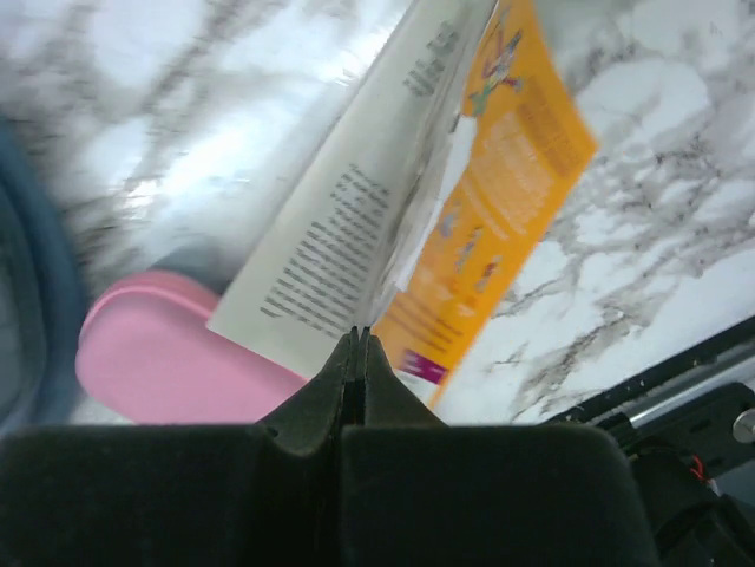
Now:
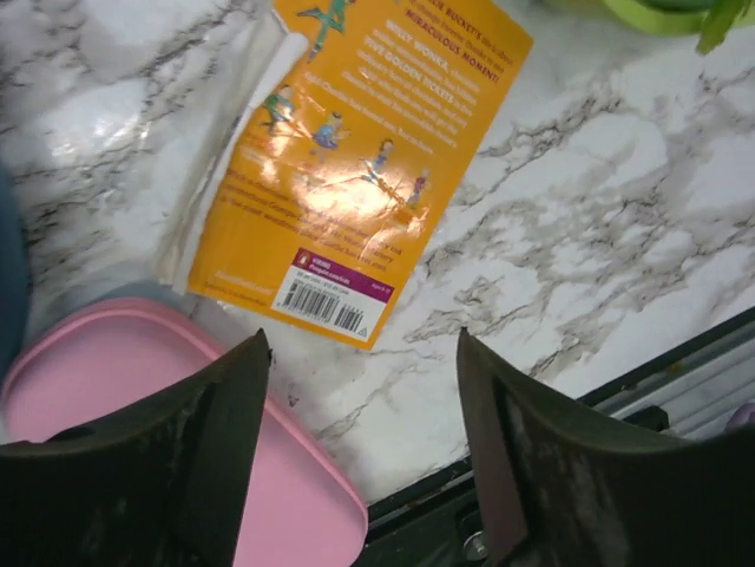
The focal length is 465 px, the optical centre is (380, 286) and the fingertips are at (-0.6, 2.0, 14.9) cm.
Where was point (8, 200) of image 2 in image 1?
[57, 230]
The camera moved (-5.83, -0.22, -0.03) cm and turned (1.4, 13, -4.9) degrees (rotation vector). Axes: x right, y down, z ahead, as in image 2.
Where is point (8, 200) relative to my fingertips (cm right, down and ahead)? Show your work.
In image 1: (57, 230)
Lens distortion: small
Without the rotation = (57, 230) rotated by (-1.4, -13, 4.9) degrees = (-123, 192)
Parallax in x = -123 - 8 = -131 px
Pixels from centre = -123 - 380 = -503 px
Depth = (focal length · move right - pixels from centre · move ahead) / parallax = (465 · (-5.83) - (-503) · (-0.03)) / (-131) = (-2710.95 - 15.09) / (-131) = -2726.04 / (-131) = 20.8 cm
Right of the camera ≈ -16.9 cm
Down from the camera ≈ -3.9 cm
From the fingertips = (right, down, depth) - fingertips = (-16.9, -3.9, 20.8) - (-0.6, 2.0, 14.9) = (-16.3, -5.9, 5.9) cm
Would the fingertips close on that exact spot? no
